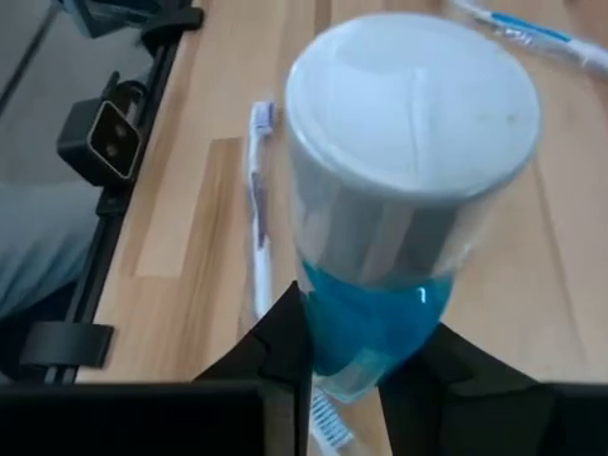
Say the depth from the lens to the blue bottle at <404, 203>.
1.8 in.
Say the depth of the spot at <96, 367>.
9.4 in.
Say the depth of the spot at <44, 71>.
72.0 in.
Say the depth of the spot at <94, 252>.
11.2 in.
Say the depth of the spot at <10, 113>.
68.0 in.
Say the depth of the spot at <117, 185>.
11.7 in.
